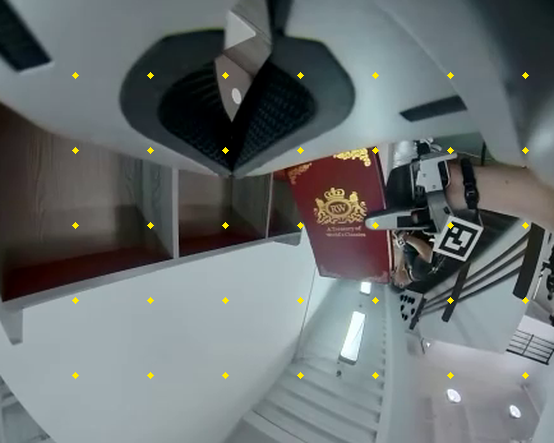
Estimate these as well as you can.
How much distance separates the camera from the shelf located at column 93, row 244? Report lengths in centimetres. The camera is 25.0 centimetres from the shelf located at column 93, row 244.
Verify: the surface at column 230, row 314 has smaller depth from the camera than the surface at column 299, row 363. Yes
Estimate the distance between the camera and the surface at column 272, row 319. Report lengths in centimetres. The surface at column 272, row 319 sits about 113.9 centimetres away.
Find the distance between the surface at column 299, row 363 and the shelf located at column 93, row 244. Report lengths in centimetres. 249.4 centimetres or so.
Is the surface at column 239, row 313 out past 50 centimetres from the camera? Yes
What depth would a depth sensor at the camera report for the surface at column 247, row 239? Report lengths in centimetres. Around 53.7 centimetres.
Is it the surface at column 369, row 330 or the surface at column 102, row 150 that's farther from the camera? That's the surface at column 369, row 330.
